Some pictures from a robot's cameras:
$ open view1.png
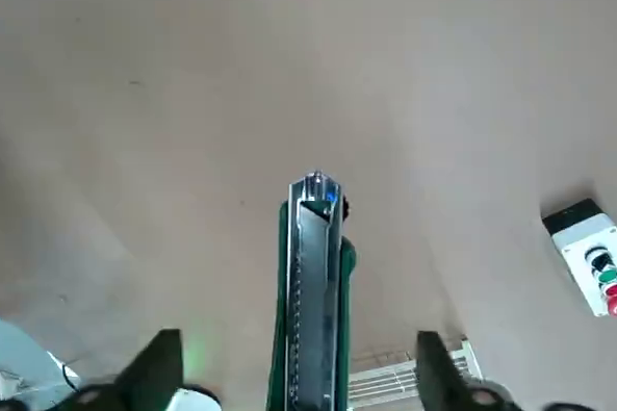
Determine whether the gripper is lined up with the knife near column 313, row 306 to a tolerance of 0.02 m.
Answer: Yes.
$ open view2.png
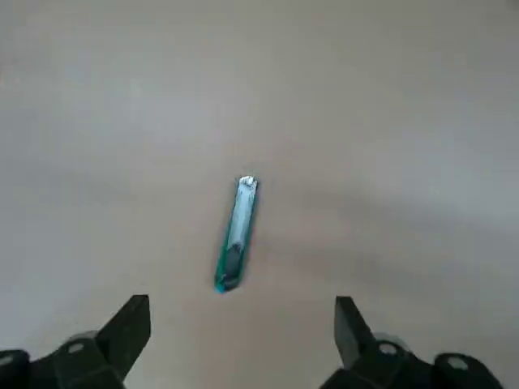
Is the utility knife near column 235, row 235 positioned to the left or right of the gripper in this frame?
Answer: left
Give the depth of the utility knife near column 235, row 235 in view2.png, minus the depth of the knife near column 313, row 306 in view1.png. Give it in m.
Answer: 0.269
